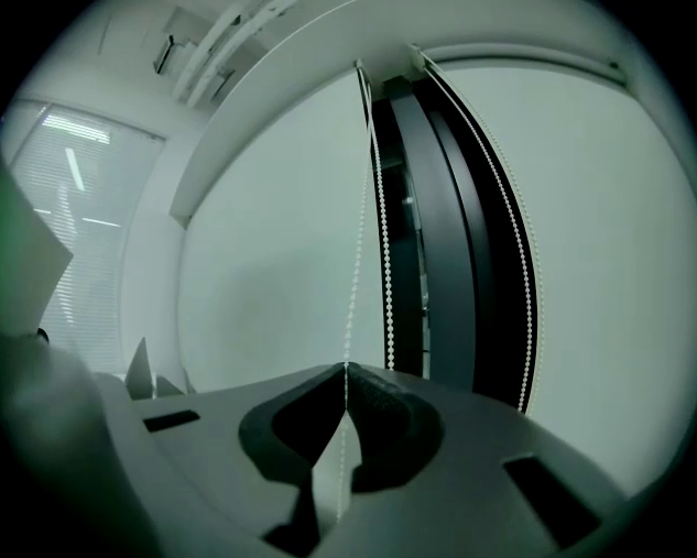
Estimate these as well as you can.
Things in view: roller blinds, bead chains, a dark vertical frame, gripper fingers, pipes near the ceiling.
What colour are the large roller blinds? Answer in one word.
White
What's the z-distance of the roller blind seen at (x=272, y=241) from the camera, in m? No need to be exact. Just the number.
0.25
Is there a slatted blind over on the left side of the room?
Yes, there is one on the left.
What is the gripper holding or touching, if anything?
A bead chain appears to be pinched between the gripper's fingertips.
